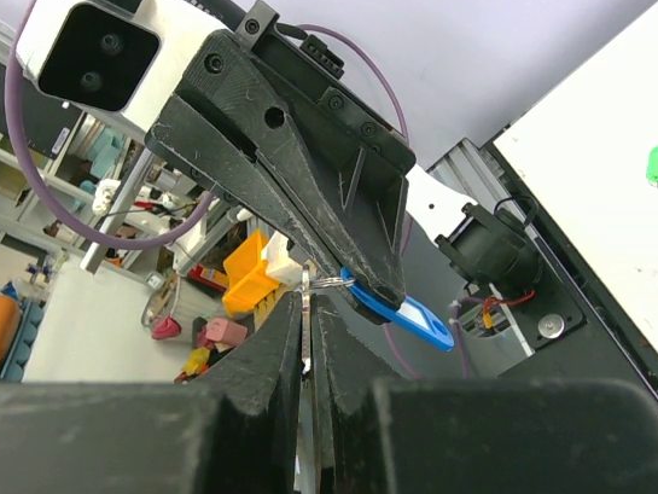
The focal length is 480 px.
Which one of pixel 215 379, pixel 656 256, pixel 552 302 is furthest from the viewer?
pixel 552 302

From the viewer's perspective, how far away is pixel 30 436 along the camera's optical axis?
0.03 meters

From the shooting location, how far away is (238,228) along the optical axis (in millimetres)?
1389

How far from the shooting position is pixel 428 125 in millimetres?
792

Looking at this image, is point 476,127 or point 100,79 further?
point 476,127

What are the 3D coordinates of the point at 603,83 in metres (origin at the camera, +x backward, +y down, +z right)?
(-0.659, -0.225, 0.379)

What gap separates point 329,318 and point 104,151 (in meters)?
3.00

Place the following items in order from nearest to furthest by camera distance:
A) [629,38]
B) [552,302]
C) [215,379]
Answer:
[215,379] < [552,302] < [629,38]

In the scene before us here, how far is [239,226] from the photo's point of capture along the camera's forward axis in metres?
1.38

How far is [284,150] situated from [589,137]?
0.60 m

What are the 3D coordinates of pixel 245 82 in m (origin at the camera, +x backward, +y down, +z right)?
(-0.176, -0.061, -0.031)

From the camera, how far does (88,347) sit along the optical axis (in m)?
2.38

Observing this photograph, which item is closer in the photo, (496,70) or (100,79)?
(100,79)

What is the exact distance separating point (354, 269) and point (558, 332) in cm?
48.2

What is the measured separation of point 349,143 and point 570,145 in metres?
0.57

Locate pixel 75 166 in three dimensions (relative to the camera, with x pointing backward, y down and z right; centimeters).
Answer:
(-265.2, -46.2, -144.8)

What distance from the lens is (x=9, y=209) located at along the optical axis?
8.376 feet

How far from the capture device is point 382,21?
66.2 centimetres

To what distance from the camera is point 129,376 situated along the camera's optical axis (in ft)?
8.03

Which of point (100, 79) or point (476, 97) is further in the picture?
point (476, 97)

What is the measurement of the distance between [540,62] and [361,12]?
0.990 feet

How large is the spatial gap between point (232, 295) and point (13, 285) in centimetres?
206.1

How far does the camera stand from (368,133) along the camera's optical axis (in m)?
0.20
